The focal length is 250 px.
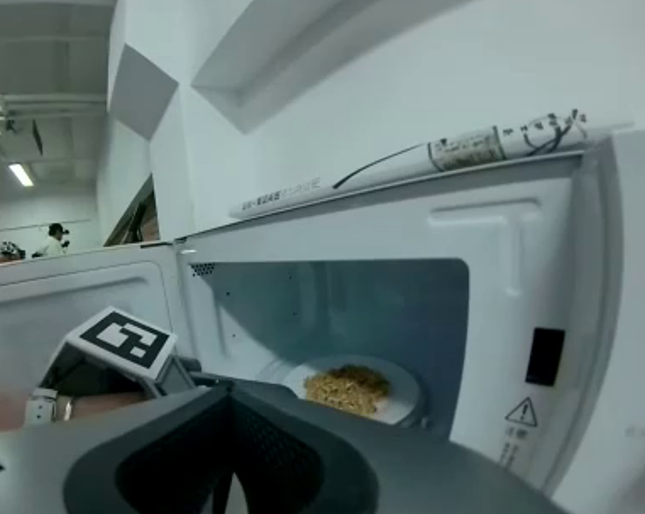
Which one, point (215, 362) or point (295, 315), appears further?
point (295, 315)

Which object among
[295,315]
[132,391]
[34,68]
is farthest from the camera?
[34,68]

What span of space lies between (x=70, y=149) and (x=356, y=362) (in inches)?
202.38

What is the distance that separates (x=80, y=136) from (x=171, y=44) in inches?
152.92

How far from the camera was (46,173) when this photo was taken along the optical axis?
2891mm

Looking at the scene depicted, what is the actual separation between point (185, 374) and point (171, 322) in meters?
0.161

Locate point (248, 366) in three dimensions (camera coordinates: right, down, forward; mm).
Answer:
(-104, 165, 352)

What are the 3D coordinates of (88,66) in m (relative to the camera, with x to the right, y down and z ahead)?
(-2.223, -2.106, 1.573)

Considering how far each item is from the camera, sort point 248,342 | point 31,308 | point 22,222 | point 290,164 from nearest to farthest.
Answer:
point 31,308
point 248,342
point 290,164
point 22,222

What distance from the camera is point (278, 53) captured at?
1.870 ft

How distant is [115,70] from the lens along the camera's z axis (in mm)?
534

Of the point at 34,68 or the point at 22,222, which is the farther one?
the point at 22,222

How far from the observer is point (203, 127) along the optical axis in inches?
24.28

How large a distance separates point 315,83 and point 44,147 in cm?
471.9

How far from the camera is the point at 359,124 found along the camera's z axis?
48.7cm

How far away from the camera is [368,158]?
490 millimetres

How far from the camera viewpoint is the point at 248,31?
459mm

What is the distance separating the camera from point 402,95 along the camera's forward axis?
1.391 feet

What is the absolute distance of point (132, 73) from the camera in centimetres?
53.7

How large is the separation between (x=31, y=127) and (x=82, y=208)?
90.22 inches

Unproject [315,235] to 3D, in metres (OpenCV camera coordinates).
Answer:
(-0.004, -0.012, 0.151)

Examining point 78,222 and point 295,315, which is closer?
point 295,315

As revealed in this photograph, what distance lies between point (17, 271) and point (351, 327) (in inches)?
19.88
